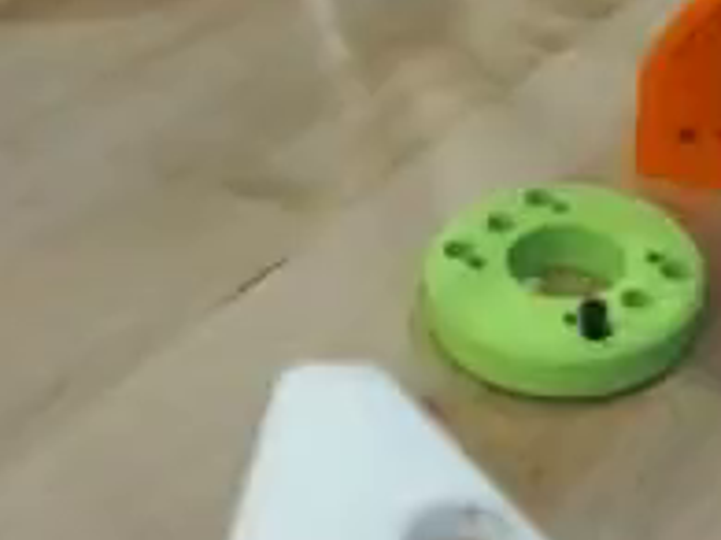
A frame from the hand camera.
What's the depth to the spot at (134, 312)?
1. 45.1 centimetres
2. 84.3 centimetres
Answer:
1
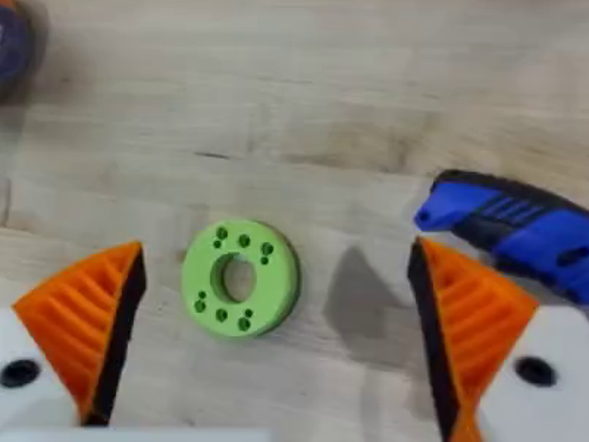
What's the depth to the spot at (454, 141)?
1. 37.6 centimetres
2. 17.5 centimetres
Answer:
1
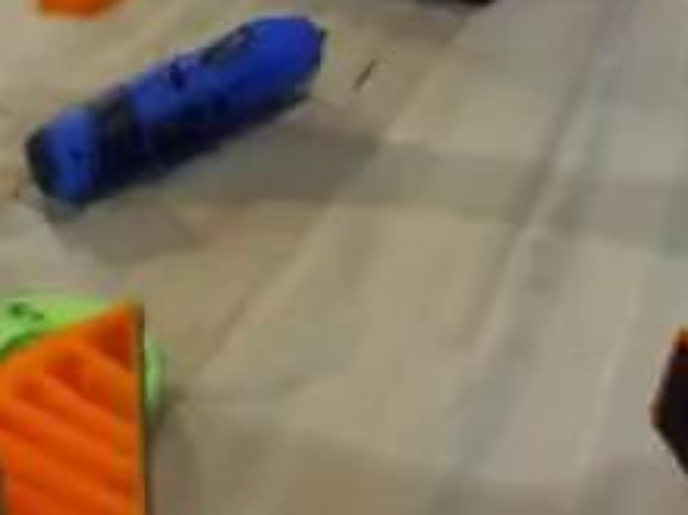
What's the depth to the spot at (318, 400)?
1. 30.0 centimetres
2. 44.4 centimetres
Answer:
2
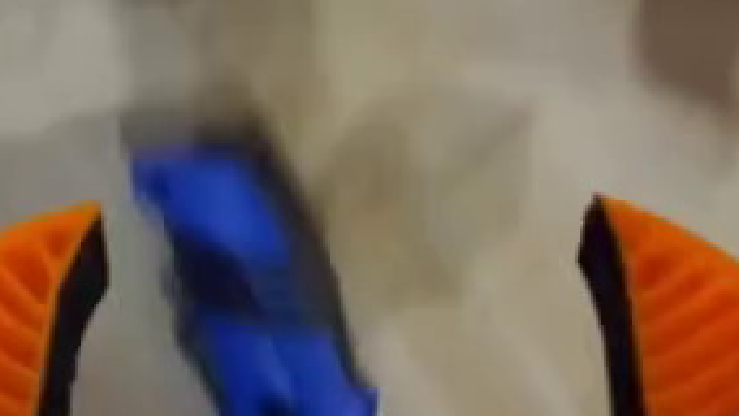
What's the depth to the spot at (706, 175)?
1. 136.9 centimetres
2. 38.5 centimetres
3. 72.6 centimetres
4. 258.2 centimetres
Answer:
2
